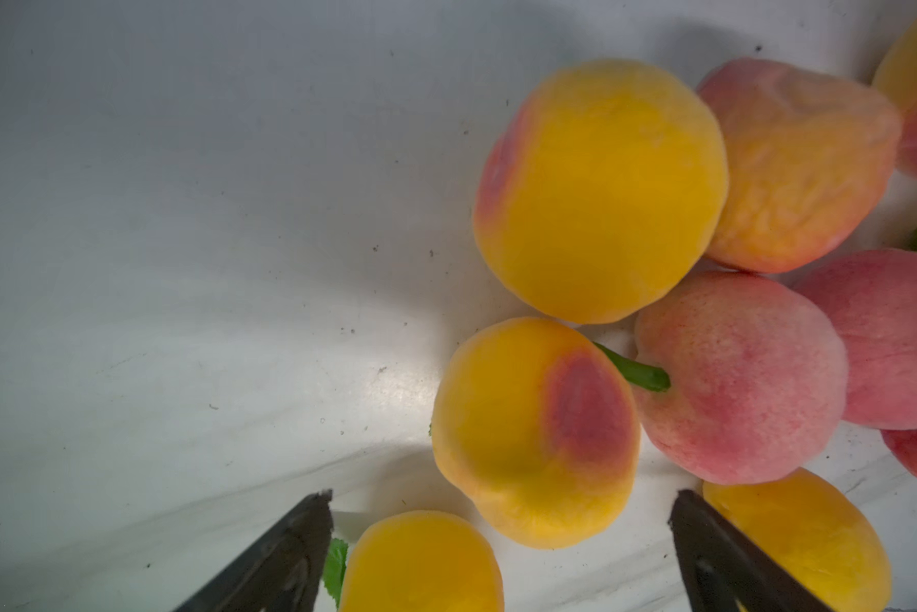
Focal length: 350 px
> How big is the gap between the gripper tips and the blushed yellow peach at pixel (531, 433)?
Roughly 0.022 meters
